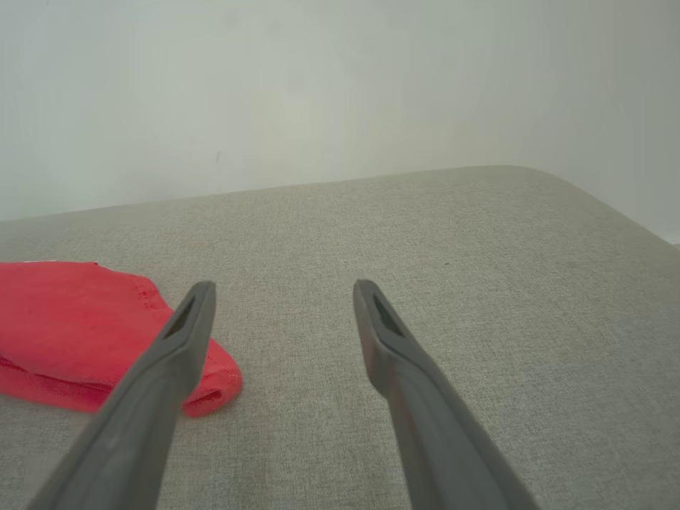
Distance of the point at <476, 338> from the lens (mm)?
About 220 mm from the camera.
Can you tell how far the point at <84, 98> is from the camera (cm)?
I'd estimate 46.9 cm.
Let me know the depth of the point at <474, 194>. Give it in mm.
About 386 mm from the camera.
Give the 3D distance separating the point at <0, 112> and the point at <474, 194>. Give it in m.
roughly 0.681 m
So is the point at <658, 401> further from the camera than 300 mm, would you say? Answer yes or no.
no
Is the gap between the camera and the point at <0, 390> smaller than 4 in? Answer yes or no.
no
